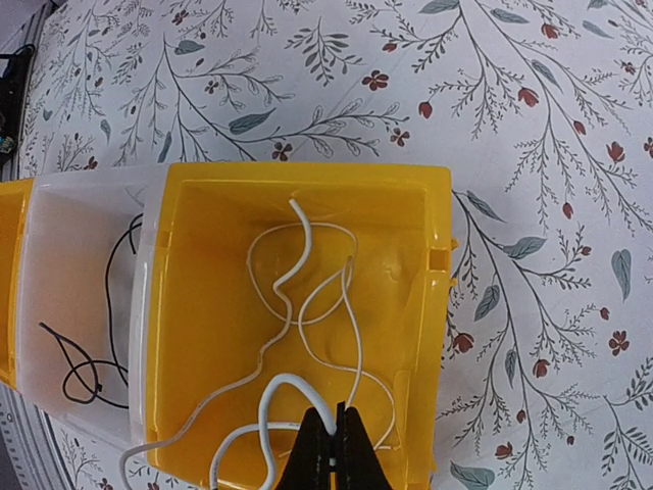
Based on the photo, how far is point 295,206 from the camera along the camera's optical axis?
0.152 meters

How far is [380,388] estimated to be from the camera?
0.184 metres

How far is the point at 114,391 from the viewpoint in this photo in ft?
0.676

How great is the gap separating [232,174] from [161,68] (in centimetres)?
20.2

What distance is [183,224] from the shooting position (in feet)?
0.464

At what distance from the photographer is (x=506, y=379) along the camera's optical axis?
174 millimetres

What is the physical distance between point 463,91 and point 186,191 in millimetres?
180

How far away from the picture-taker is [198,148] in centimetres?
23.3

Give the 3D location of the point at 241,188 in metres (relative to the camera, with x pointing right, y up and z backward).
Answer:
(-0.036, 0.023, -0.142)

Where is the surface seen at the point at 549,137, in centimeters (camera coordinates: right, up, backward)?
(14.4, 6.8, -18.8)

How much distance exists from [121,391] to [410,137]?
0.267 m

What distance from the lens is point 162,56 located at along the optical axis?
25.8 cm

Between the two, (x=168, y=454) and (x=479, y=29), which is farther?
(x=479, y=29)

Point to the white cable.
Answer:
[307,238]

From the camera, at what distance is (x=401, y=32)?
0.217 metres

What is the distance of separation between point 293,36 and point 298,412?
26.2 cm

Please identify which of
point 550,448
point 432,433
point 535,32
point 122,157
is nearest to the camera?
point 432,433

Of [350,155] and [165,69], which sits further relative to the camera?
[165,69]
